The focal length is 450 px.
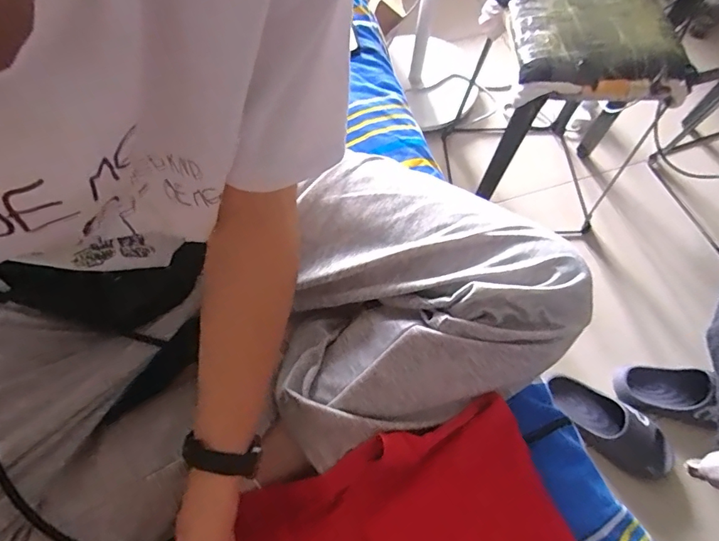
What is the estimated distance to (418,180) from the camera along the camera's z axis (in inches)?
18.58

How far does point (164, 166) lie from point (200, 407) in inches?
7.29

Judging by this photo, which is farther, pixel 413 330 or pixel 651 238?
pixel 651 238

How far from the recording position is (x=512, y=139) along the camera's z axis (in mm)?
862

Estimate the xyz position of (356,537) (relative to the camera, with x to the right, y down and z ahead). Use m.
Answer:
(-0.002, 0.237, 0.407)

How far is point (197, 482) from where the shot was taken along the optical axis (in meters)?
0.347

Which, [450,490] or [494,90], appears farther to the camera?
[494,90]

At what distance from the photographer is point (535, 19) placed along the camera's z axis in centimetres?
78.6

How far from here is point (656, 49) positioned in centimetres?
74.2

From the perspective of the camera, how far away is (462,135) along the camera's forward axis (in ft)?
4.048

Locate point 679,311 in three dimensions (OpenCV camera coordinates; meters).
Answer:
(0.732, 0.093, 1.020)

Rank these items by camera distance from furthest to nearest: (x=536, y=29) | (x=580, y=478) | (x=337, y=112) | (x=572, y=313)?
1. (x=536, y=29)
2. (x=580, y=478)
3. (x=572, y=313)
4. (x=337, y=112)

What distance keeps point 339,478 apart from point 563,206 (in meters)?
1.035

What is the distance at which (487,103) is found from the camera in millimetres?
1268

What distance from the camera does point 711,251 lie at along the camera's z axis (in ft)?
3.574

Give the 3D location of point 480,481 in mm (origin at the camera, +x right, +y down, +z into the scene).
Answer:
(109, 189, 408)

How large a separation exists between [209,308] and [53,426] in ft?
0.493

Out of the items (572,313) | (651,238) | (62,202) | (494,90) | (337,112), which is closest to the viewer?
(62,202)

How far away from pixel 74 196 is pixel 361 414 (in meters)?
0.282

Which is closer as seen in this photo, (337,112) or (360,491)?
(337,112)

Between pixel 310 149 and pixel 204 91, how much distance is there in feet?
0.280

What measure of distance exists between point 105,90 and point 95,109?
0.43 inches

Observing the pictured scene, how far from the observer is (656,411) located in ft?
3.026
